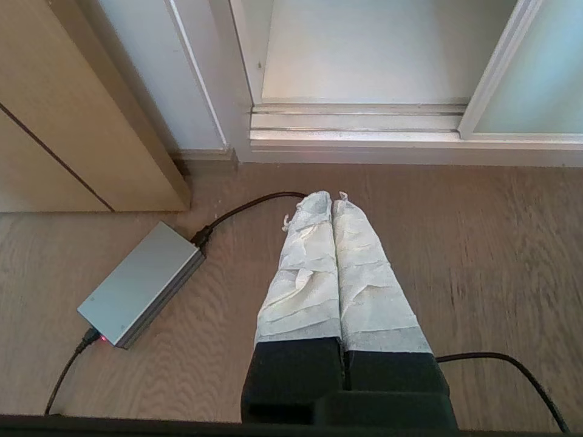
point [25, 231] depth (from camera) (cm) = 82.1
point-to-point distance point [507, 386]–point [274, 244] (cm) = 46.9
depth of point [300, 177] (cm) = 84.1
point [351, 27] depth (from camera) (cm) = 91.7
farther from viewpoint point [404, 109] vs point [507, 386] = point [404, 109]
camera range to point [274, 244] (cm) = 77.6
